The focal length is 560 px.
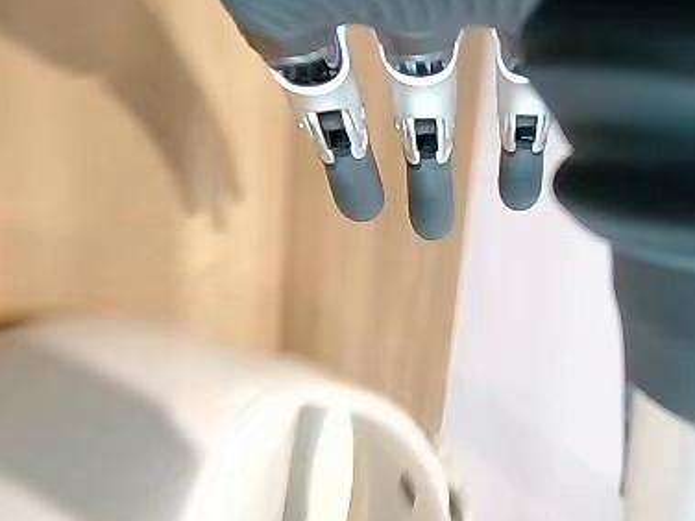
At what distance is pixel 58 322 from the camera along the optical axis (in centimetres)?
9.2

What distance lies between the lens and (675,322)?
0.054 m

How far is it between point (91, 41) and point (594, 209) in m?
0.103

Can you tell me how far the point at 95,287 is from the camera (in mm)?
100

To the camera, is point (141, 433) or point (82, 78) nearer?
point (141, 433)

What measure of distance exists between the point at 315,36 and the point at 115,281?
0.053 meters

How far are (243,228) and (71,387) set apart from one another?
0.326 feet

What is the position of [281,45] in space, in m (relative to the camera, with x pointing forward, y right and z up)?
(0.082, -0.008, 0.029)

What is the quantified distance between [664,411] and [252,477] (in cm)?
6.3

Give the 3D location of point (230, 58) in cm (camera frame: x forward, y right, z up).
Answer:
(15.1, -2.8, 5.0)

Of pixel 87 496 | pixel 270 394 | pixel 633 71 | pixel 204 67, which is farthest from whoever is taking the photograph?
pixel 204 67

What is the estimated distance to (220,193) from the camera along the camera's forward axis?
163 millimetres

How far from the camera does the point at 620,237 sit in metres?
0.058

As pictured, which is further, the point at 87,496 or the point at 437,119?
the point at 437,119

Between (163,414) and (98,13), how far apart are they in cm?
8.2

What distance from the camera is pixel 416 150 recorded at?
0.524 ft

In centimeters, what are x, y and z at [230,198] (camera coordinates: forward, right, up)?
(16.7, -3.1, 1.7)

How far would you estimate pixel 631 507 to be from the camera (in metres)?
0.070

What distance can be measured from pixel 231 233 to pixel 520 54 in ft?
0.397

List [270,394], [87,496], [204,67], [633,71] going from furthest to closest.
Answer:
[204,67], [270,394], [87,496], [633,71]

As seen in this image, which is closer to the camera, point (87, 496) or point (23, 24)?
point (87, 496)

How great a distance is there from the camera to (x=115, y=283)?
102 mm

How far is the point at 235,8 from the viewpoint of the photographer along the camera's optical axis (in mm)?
68
